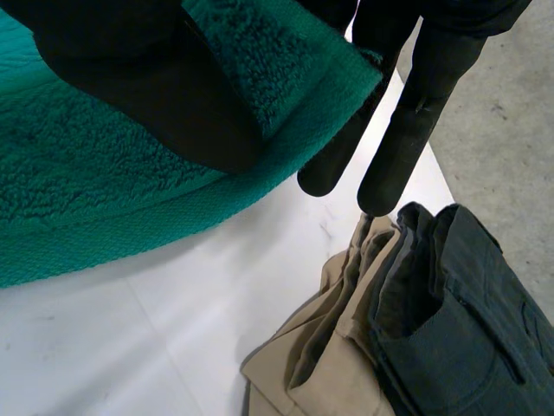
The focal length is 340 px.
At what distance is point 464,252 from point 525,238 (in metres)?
0.43

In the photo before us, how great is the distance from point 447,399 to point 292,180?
6.64 inches

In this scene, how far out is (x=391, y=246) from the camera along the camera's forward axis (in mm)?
247

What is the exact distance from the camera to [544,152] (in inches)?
19.24

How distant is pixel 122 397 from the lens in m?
0.14

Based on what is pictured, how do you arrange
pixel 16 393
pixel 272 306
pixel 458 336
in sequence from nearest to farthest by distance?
pixel 16 393 < pixel 458 336 < pixel 272 306

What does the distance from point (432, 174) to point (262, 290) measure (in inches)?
16.59

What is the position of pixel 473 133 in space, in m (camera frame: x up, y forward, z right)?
(0.112, 0.532, 0.313)

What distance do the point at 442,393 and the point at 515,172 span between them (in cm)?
50.0

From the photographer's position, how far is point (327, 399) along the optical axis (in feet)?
0.52

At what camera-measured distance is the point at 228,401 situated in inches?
6.74

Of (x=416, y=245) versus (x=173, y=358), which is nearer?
(x=173, y=358)

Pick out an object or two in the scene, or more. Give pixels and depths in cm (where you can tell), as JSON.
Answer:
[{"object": "green towel", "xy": [105, 173]}, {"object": "beige garment", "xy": [320, 365], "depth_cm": 16.6}]

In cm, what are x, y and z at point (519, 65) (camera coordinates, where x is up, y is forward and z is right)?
(19.4, 47.0, 34.2)

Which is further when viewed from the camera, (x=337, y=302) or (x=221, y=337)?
(x=337, y=302)

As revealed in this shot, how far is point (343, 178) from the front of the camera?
319 mm

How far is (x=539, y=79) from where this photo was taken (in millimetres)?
463

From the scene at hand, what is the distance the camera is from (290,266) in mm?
234
